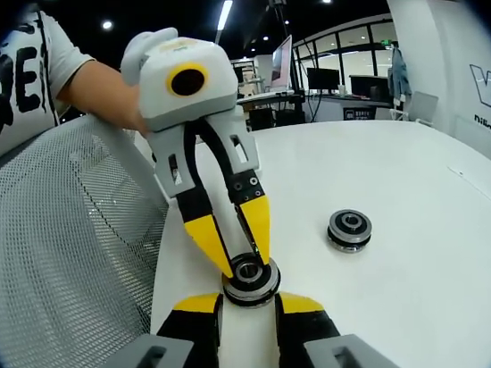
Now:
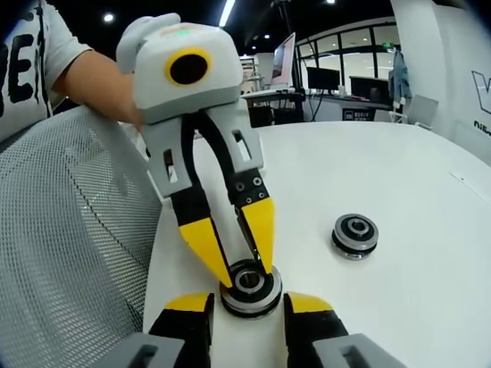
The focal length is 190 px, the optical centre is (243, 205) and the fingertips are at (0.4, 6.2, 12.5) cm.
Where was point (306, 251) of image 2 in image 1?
[302, 245]
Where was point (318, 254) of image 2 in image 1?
[313, 247]
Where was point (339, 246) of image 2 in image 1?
[334, 240]
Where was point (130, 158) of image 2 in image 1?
[136, 162]
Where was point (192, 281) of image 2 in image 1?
[198, 276]
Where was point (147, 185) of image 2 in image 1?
[154, 187]
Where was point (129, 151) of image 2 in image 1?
[134, 156]
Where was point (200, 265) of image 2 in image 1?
[204, 259]
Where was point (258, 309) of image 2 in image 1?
[257, 297]
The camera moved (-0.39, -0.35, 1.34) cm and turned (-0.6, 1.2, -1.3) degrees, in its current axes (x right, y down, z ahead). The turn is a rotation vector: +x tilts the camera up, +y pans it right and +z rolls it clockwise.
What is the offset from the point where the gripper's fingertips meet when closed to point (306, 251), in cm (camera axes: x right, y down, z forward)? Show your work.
In image 1: (302, 245)
Lens distortion: small
With the camera's turn undone = (302, 245) rotated by (0.6, -1.2, 1.3) degrees = (297, 244)
Parallax in x = 297 - 306 = -9 px, too small to triangulate
Depth by eye: about 15.3 cm
Right of the camera: about 5.4 cm
Down from the camera: about 4.0 cm
From the fingertips = (right, down, depth) - fingertips = (5.4, 4.0, 15.3) - (0.4, 6.2, 12.5) = (5.0, -2.2, 2.8) cm
If I closed now, would that point be between the fingertips? no
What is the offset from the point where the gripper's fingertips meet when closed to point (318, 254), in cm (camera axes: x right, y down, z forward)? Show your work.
In image 1: (313, 247)
Lens distortion: too large to triangulate
Depth by eye: about 14.9 cm
Right of the camera: about 6.4 cm
Down from the camera: about 4.2 cm
From the fingertips = (right, down, depth) - fingertips = (6.4, 4.2, 14.9) - (0.4, 6.2, 12.5) = (6.0, -2.0, 2.4) cm
If I closed now, would that point be between the fingertips? no
